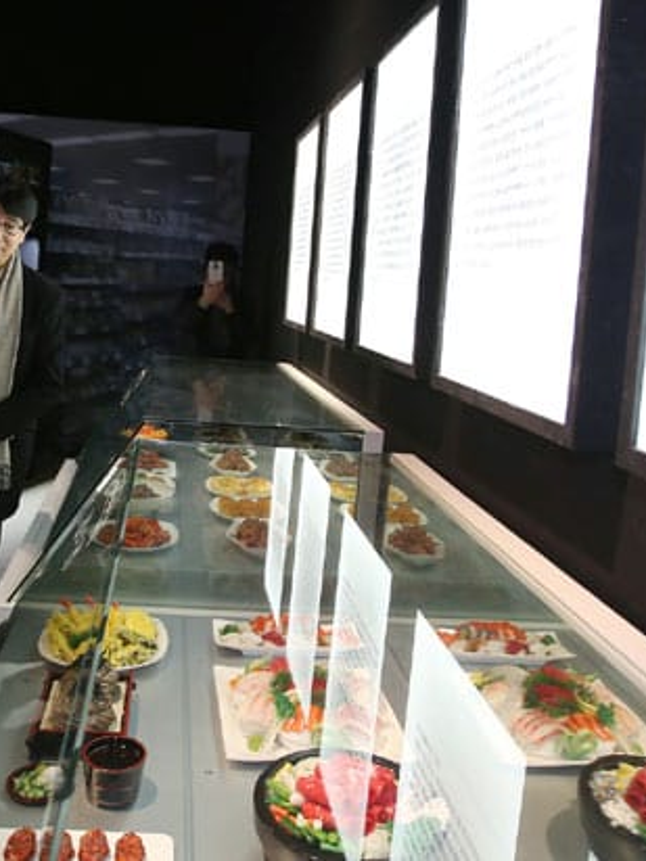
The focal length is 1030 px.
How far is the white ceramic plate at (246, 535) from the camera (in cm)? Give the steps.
Edges: (226, 536), (267, 536)
True span ≈ 6.7 cm
Span in the image = 267 - 226 = 41 px
Depth = focal length · true span / span in the image = 1030 · 6.7 / 41 = 168.3 cm
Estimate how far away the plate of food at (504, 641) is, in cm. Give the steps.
Edges: (440, 640), (563, 642)
True span ≈ 13.4 cm
Span in the image = √((563 - 440)² + (642 - 640)²) = 123 px
Depth = focal length · true span / span in the image = 1030 · 13.4 / 123 = 112.2 cm
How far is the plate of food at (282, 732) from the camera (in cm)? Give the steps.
Edges: (217, 723), (399, 720)
True span ≈ 22.6 cm
Span in the image = √((399 - 217)² + (723 - 720)²) = 182 px
Depth = focal length · true span / span in the image = 1030 · 22.6 / 182 = 127.9 cm
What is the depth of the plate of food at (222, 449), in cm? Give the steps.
Edges: (196, 450), (257, 450)
True span ≈ 12.3 cm
Span in the image = 257 - 196 = 61 px
Depth = focal length · true span / span in the image = 1030 · 12.3 / 61 = 207.7 cm
